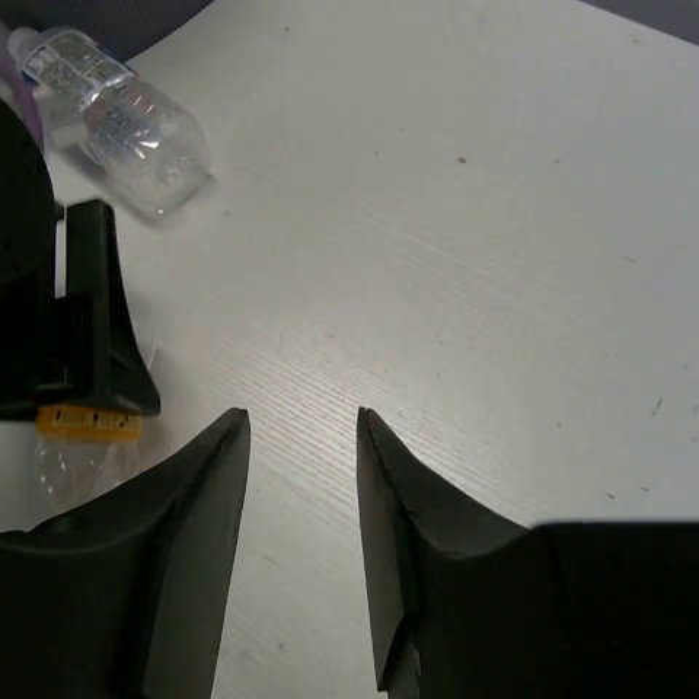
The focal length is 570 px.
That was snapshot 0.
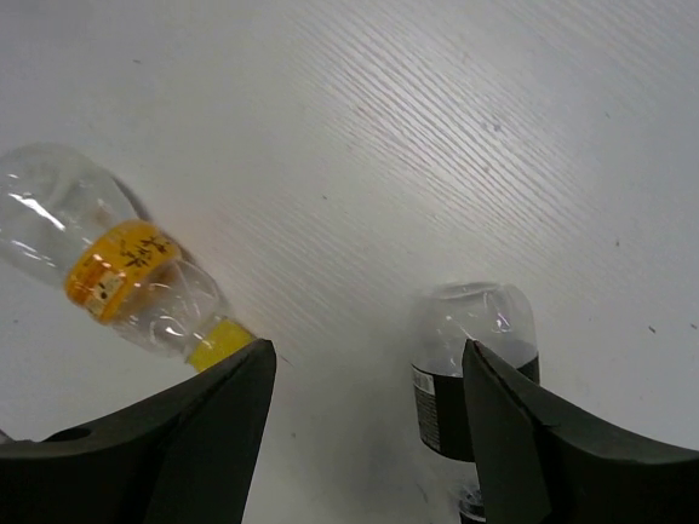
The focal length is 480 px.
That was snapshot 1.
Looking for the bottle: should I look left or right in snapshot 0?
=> Left.
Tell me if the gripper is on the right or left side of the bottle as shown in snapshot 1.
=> Right.
